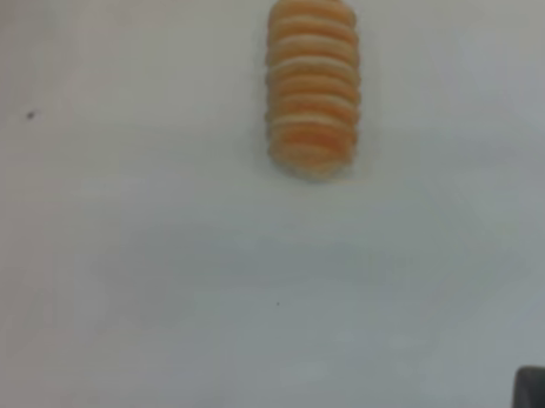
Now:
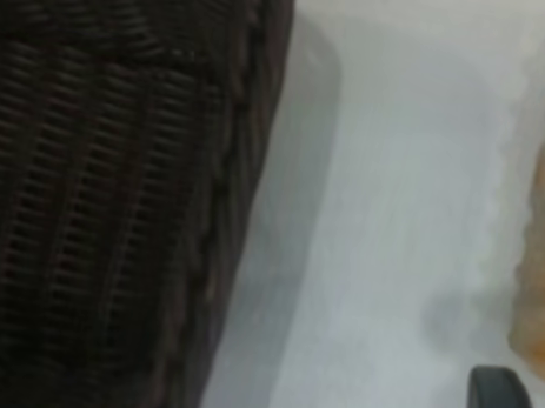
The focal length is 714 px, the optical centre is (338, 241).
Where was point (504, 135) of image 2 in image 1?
[251, 70]
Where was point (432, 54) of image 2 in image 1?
[203, 39]
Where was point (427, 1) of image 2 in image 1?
[195, 15]
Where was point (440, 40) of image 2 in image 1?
[206, 32]
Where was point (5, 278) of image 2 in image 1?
out of view
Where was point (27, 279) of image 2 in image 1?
out of view
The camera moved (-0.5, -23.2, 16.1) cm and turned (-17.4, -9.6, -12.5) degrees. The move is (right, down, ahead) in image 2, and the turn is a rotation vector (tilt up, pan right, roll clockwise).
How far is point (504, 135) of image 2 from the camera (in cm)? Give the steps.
In image 1: (251, 70)
Lens distortion: small
Corrected for the turn = (251, 70) rotated by (17.4, 9.6, 12.5) degrees = (438, -188)
Shift in y = -188 - 135 = -323 px
Pixels from centre = -188 - 241 = -429 px
Depth = (focal length × move down - pixels from centre × move ahead) / shift = (714 × (-23.2) - (-429) × 16.1) / (-323) = (-16564.8 - (-6906.9)) / (-323) = -9657.9 / (-323) = 29.9 cm
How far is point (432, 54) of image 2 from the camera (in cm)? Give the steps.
In image 1: (203, 39)
Lens distortion: small
Corrected for the turn = (203, 39) rotated by (17.4, 9.6, 12.5) degrees = (392, -236)
Shift in y = -236 - 54 = -290 px
Pixels from centre = -236 - 241 = -477 px
Depth = (focal length × move down - pixels from centre × move ahead) / shift = (714 × (-23.2) - (-477) × 16.1) / (-290) = (-16564.8 - (-7679.7)) / (-290) = -8885.1 / (-290) = 30.6 cm
